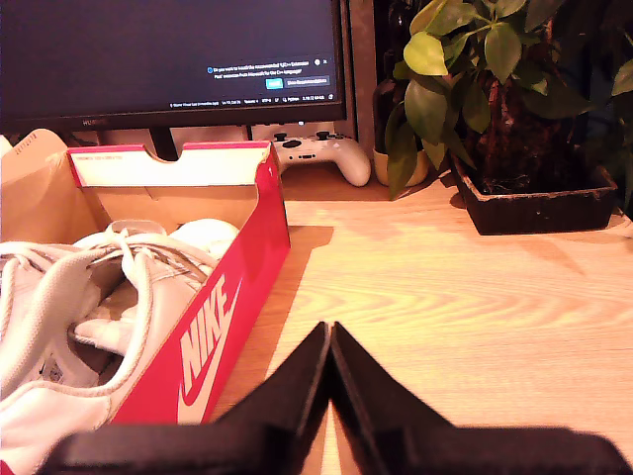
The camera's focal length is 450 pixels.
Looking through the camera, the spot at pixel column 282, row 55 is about 16 inches away.
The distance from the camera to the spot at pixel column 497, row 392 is 11 inches.
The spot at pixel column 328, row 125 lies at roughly 24 inches from the camera.
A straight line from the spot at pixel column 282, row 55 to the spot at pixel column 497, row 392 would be 13 inches long.
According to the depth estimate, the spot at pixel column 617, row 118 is 16 inches from the camera.
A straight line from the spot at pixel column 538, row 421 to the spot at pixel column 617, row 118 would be 12 inches long.
